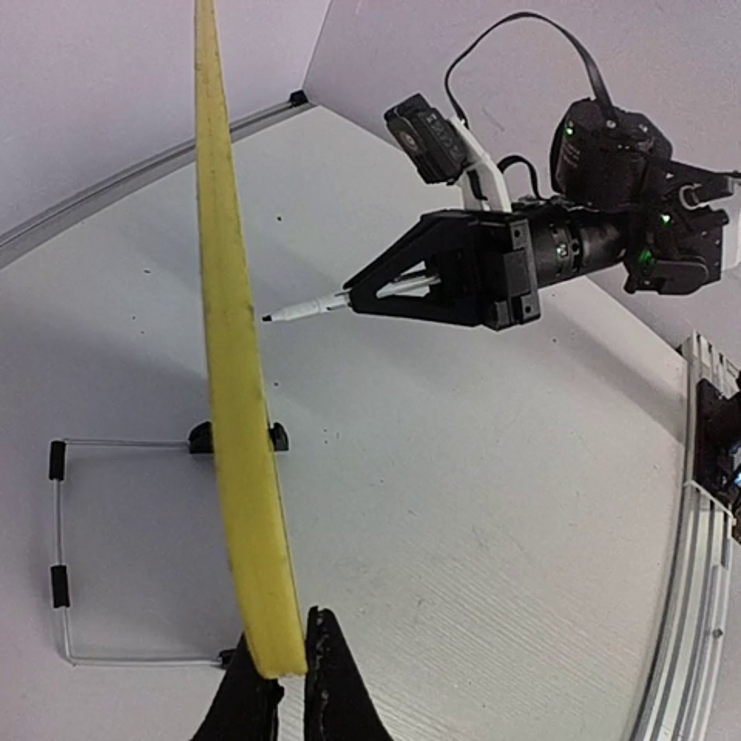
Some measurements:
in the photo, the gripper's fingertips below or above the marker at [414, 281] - Below
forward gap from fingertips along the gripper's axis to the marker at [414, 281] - 246 mm
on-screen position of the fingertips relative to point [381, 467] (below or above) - Below
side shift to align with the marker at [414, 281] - Right 71 mm
